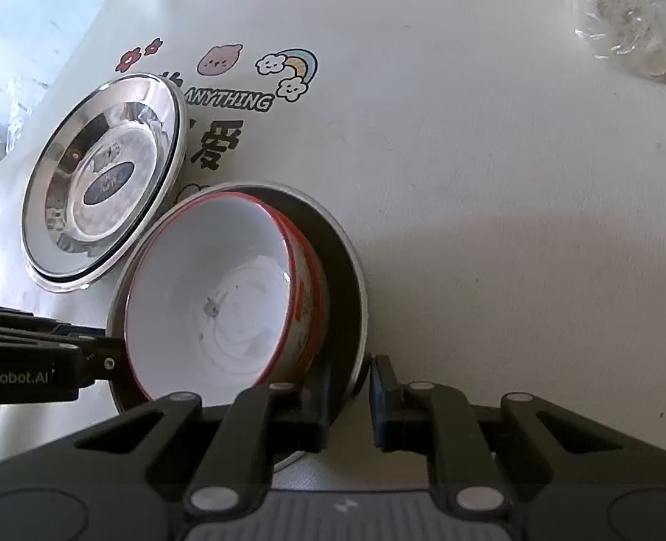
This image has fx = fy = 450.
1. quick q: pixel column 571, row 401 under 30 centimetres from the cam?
yes
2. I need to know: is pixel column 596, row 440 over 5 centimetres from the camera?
yes
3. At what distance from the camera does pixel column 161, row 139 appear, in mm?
about 286 millimetres
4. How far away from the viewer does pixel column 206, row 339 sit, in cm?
about 18.2 centimetres
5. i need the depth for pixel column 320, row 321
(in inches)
about 5.7 inches
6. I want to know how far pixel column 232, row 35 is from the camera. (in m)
about 0.328 metres
